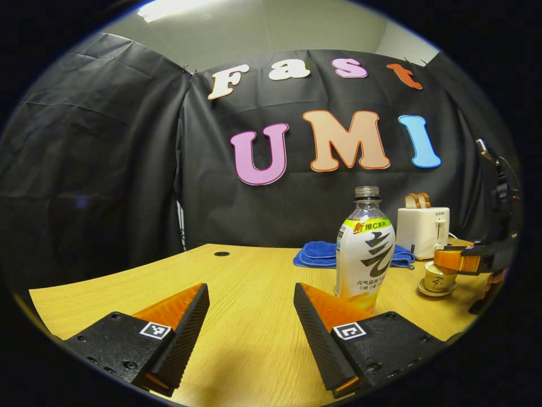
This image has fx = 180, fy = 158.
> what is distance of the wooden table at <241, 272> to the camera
476mm
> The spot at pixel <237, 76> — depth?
943mm
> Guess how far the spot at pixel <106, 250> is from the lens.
512mm
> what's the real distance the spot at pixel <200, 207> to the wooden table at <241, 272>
550mm
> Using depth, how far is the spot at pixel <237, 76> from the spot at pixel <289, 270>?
1322mm
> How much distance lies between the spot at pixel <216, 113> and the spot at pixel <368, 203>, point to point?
1111mm
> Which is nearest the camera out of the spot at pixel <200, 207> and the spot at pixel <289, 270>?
the spot at pixel <289, 270>
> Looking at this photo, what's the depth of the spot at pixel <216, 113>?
966mm
